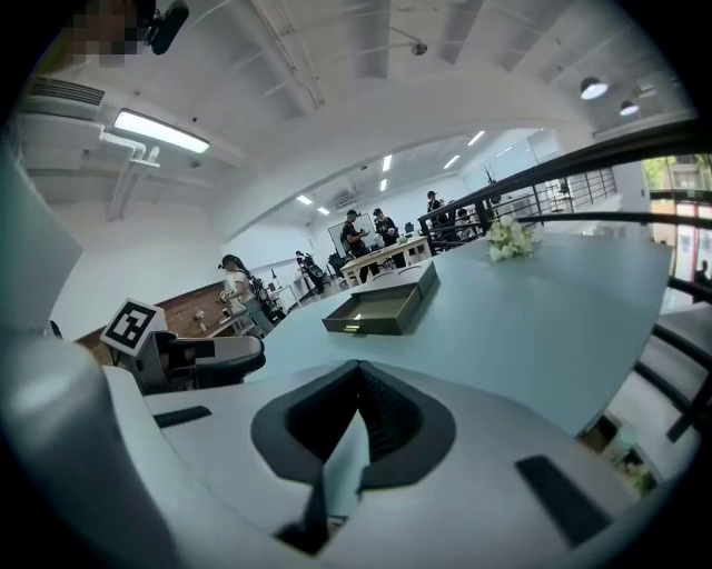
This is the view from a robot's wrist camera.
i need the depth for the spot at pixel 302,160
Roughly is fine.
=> 2.3 m
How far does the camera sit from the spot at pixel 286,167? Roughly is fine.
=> 2.3 m
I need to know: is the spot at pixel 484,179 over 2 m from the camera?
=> yep
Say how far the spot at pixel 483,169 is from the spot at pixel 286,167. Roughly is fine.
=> 5.1 m
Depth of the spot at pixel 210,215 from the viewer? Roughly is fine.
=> 2.6 m
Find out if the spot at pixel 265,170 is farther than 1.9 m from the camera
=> yep
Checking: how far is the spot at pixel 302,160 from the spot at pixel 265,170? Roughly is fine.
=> 0.7 m
